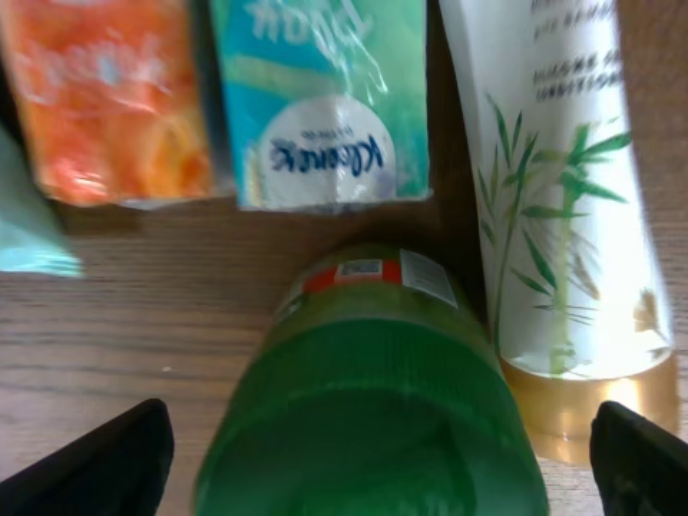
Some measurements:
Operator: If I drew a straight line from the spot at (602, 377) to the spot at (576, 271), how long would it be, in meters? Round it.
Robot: 0.03 m
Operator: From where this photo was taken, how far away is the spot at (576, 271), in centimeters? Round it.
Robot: 10 cm
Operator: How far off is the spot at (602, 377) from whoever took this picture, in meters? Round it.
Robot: 0.11 m
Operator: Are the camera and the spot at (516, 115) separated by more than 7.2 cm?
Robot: yes
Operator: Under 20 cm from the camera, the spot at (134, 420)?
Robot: yes
